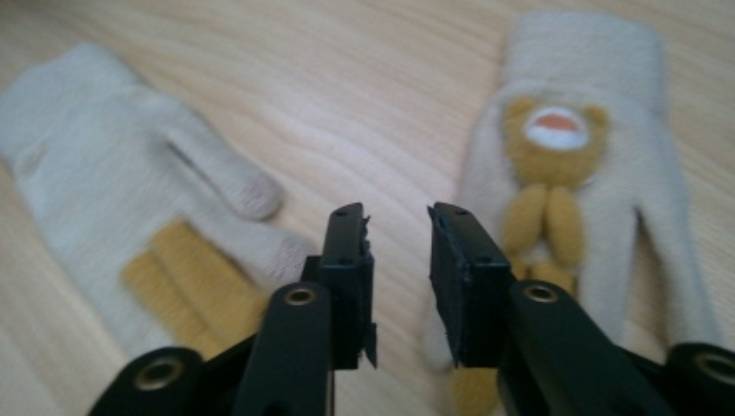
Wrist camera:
### Check whether the distance from the camera to the bear glove at <576, 174> exceeds 7 cm. Answer yes or no.
Yes

### Is pixel <68, 356> more in the foreground than pixel <21, 229>? Answer yes or no.
Yes

### whats closer to the camera pixel <58, 236> or pixel <363, 314>
pixel <363, 314>

### Say the depth of pixel <32, 87>. Measure in centimetres.
20.1

